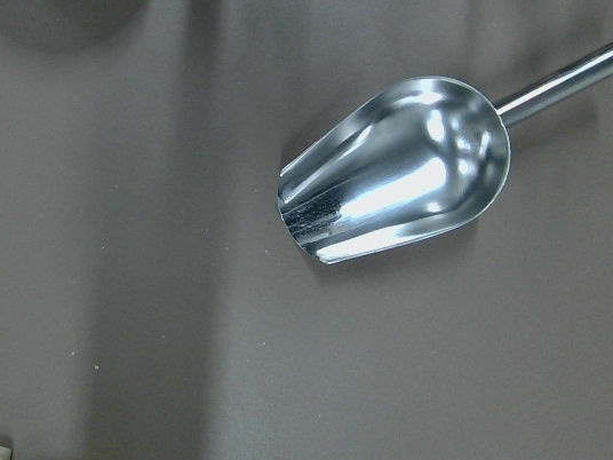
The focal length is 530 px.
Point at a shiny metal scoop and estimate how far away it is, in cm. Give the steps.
Position in the image: (413, 165)
Opposite edges: (429, 77), (475, 217)
Size in the image = √((475 - 429)² + (217 - 77)²) = 147 px
True size ≈ 9.2 cm
Depth = focal length · true size / size in the image = 530 · 9.2 / 147 = 33.2 cm
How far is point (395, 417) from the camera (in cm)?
35.8
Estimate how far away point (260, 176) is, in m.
0.37
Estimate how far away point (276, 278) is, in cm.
36.7
